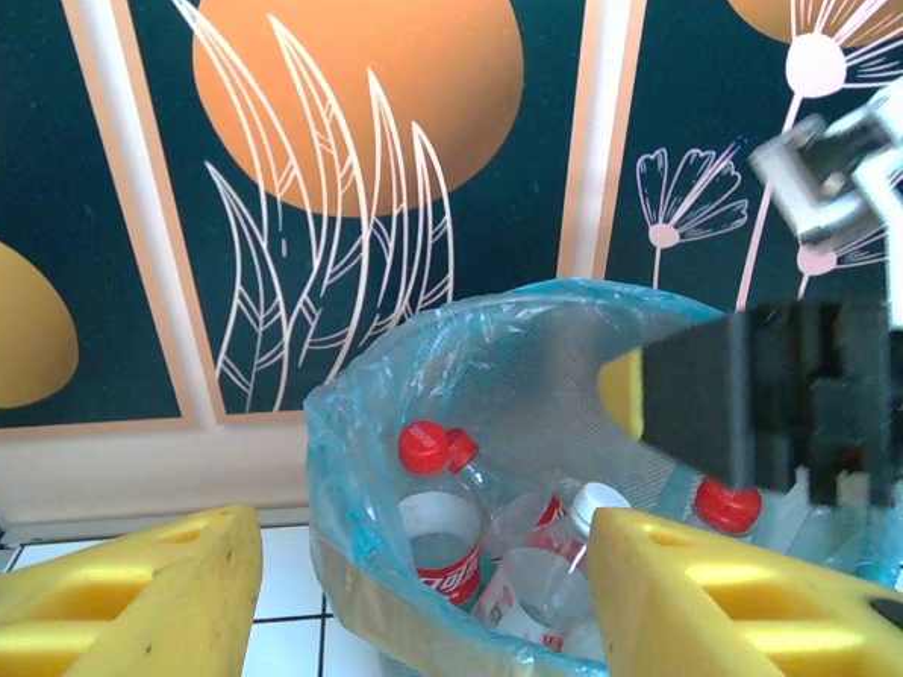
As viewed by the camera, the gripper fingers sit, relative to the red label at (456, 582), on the left.
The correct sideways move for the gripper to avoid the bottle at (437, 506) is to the left.
